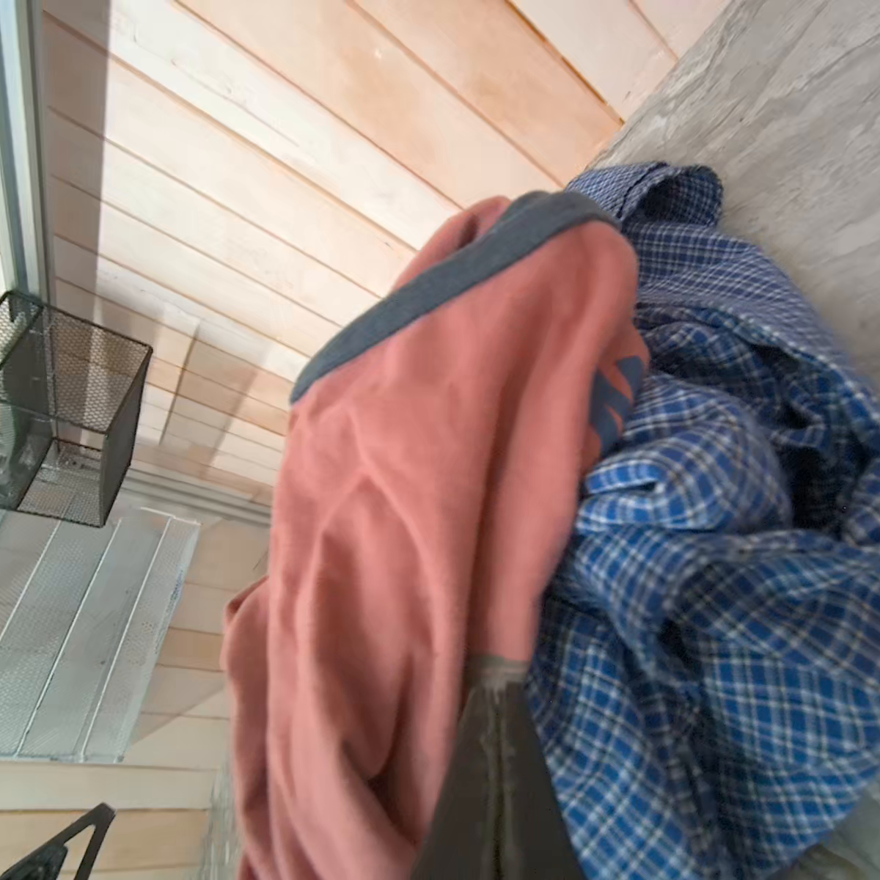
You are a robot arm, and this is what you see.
To bring the salmon-pink garment seen at (452, 398) to the cloth seen at (741, 606), should the robot move it toward the left or the right side of the image?
Right.
To get the salmon-pink garment seen at (452, 398) onto the cloth seen at (741, 606), is the required image direction down or up?
Down.
Advancing 100 millimetres: do the gripper fingertips pass the salmon-pink garment seen at (452, 398)? Reply YES or NO.
YES.
